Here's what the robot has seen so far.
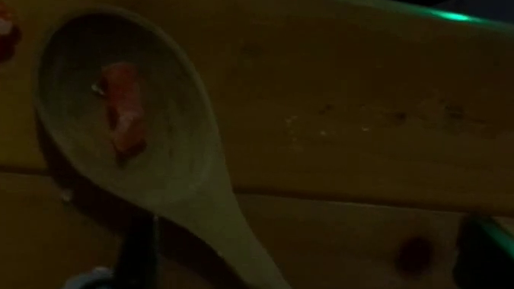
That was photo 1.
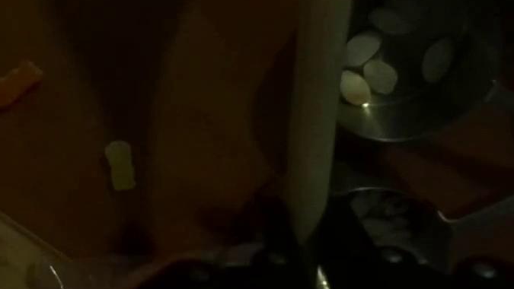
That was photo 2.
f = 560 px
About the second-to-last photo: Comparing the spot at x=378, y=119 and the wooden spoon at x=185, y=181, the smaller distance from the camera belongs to the wooden spoon at x=185, y=181.
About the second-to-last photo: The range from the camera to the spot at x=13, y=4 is 191 millimetres.
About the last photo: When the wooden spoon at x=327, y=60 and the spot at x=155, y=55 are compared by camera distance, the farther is the spot at x=155, y=55.
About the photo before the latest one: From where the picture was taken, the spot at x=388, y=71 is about 239 millimetres away.
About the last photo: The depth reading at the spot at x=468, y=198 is 289 millimetres.
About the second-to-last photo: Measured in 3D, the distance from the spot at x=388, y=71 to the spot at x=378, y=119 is 20 millimetres.
